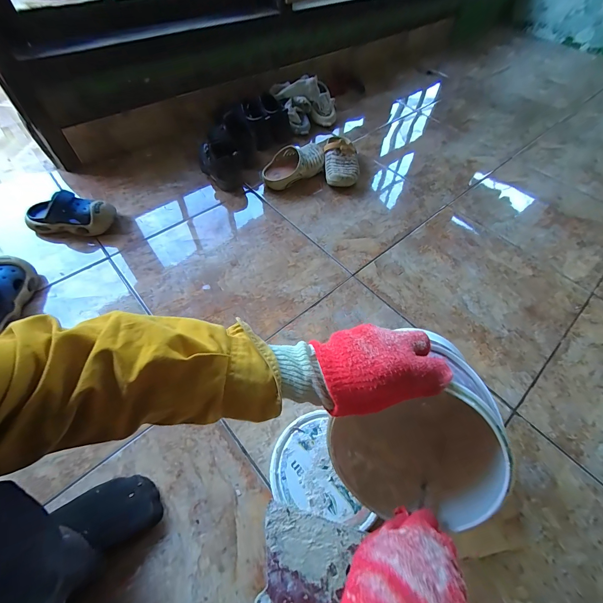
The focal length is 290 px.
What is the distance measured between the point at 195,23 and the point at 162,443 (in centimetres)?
109.9

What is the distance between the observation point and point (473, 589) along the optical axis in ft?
1.29

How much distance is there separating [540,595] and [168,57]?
1.37 meters

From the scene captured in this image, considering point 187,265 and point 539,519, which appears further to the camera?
point 187,265

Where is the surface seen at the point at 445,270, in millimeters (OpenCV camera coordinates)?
(350, -75, 701)

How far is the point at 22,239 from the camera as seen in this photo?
5.002ft

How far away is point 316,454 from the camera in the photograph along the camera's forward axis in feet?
1.51

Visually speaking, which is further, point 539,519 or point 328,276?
point 328,276

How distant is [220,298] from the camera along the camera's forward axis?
24.69 inches

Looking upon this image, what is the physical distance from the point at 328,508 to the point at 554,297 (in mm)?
673

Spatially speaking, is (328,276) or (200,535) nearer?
(200,535)

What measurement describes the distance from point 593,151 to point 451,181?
623 millimetres

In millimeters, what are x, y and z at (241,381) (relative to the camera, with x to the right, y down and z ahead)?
(-53, 71, 258)

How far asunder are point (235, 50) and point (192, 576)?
1273 mm

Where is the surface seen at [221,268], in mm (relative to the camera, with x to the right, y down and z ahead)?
(-183, -76, 668)

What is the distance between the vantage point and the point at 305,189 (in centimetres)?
84.4

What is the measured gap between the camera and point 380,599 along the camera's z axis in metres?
0.21

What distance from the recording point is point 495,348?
59.1 cm

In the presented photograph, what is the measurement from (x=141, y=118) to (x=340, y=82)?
2.912 feet

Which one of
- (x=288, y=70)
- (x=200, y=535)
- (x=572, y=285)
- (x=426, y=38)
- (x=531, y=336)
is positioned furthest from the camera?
(x=426, y=38)

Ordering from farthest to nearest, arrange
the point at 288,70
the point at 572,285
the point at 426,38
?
the point at 426,38
the point at 288,70
the point at 572,285

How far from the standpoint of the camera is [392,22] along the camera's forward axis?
4.176 feet

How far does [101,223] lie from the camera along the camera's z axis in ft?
2.21
